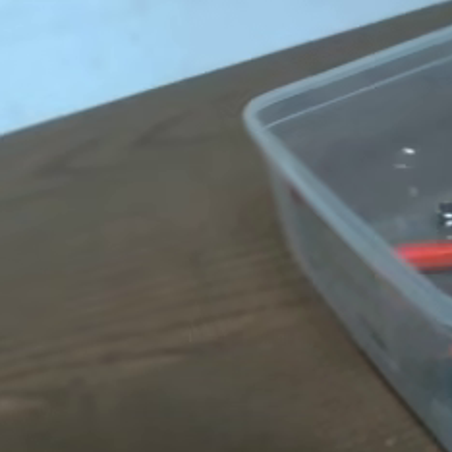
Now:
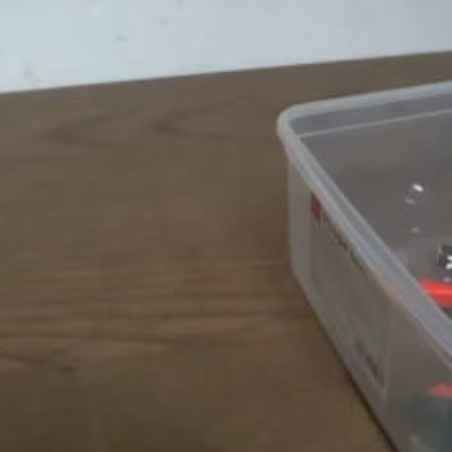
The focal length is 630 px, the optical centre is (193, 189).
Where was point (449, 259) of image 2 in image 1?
[447, 217]
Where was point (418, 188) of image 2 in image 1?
[408, 151]
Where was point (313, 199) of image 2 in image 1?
[291, 188]
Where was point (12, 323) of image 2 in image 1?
[28, 361]
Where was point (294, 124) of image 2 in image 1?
[261, 115]
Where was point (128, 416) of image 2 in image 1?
[151, 432]
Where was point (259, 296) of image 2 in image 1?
[265, 289]
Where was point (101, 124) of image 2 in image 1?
[90, 149]
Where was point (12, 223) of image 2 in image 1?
[17, 262]
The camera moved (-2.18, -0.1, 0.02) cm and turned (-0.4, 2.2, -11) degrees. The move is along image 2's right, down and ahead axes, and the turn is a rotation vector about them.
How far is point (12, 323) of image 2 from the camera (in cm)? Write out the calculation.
Match in image 1: (28, 361)
Lens distortion: small
Without the rotation = (28, 361) rotated by (0.4, -2.2, 11) degrees = (-28, 321)
Shift in x = -28 - 12 = -40 px
Pixels from centre = -28 - 193 = -221 px
Depth = (focal length * move right - pixels from centre * move ahead) / shift = (630 * (-2.18) - (-221) * 0.02) / (-40) = (-1373.4 - (-4.42)) / (-40) = -1368.98 / (-40) = 34.2 cm
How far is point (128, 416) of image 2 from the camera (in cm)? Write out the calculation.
Match in image 1: (151, 432)
Lens distortion: small
Without the rotation = (151, 432) rotated by (0.4, -2.2, 11) degrees = (82, 413)
Shift in x = 82 - 128 = -46 px
Pixels from centre = 82 - 193 = -111 px
Depth = (focal length * move right - pixels from centre * move ahead) / shift = (630 * (-2.18) - (-111) * 0.02) / (-46) = (-1373.4 - (-2.22)) / (-46) = -1371.18 / (-46) = 29.8 cm
